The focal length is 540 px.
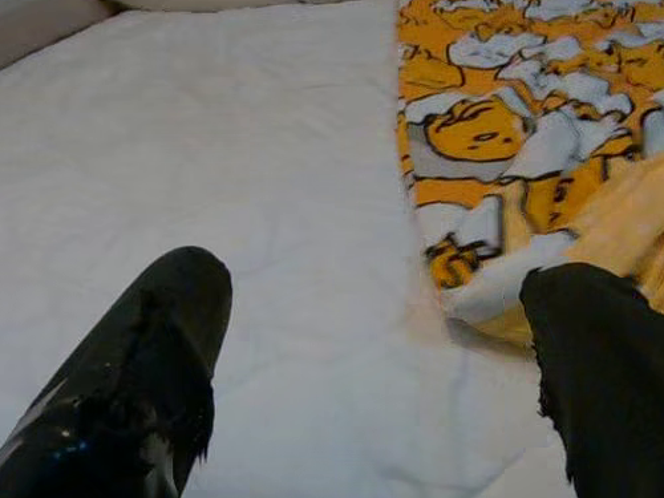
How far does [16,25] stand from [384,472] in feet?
3.492

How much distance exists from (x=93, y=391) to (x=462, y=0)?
1.144 meters

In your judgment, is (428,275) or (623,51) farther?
(623,51)

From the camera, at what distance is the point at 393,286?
1.345 feet

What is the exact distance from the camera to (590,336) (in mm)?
82

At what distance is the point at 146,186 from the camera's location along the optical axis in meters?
0.575

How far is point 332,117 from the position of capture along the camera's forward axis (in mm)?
682

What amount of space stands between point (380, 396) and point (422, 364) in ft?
0.116

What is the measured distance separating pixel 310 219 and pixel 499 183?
16.9cm

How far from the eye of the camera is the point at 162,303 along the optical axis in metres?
0.082

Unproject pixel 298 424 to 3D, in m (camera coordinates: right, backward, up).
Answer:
(-0.021, -0.335, -0.106)

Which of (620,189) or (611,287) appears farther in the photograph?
(620,189)

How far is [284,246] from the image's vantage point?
0.469 metres

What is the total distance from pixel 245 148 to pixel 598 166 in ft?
1.226

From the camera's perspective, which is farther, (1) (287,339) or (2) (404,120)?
(2) (404,120)

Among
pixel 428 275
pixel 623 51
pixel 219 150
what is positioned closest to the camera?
pixel 428 275

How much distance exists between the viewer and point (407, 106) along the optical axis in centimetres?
65.4

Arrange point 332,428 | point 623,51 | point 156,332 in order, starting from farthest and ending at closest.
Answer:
point 623,51 > point 332,428 > point 156,332

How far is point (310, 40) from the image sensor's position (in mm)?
959

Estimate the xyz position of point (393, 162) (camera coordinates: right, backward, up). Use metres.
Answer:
(0.065, -0.570, 0.090)

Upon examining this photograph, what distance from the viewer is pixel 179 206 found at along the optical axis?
1.762 feet

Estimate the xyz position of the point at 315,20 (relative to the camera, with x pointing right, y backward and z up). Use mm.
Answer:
(-33, -1070, 453)

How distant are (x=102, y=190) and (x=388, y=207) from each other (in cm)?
30.3
